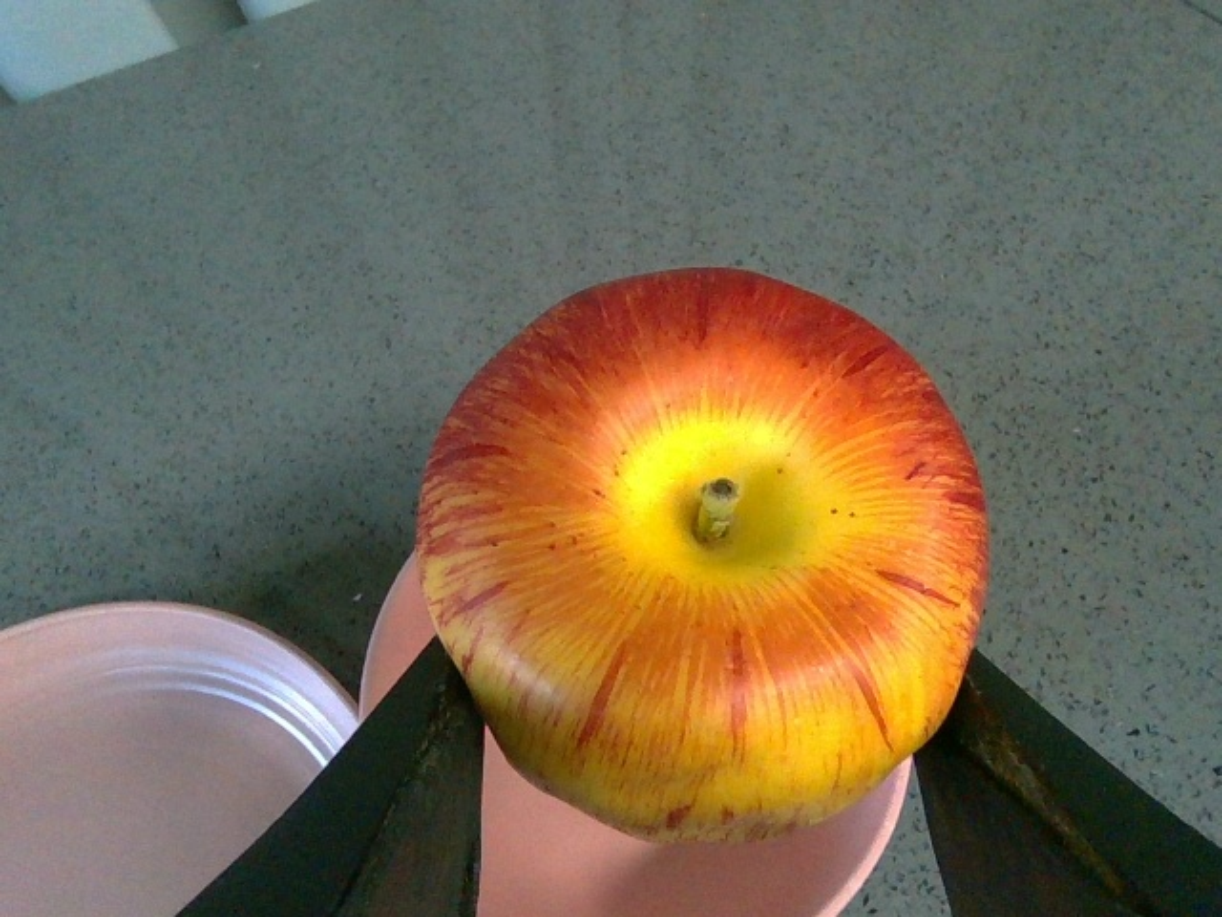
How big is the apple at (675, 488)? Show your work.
True size ≈ 6.5 cm
Endpoints: (571, 299), (849, 804)
Apparent size = √((849 - 571)² + (804 - 299)²) = 576 px
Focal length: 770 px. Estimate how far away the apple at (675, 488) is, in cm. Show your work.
Depth = focal length · true size / apparent size = 770 · 6.5 / 576 = 8.7 cm
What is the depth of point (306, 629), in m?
0.25
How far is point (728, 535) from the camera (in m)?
0.08
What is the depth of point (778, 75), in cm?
37.6
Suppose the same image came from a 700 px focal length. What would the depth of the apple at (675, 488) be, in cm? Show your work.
Depth = focal length · true size / apparent size = 700 · 6.5 / 576 = 7.9 cm
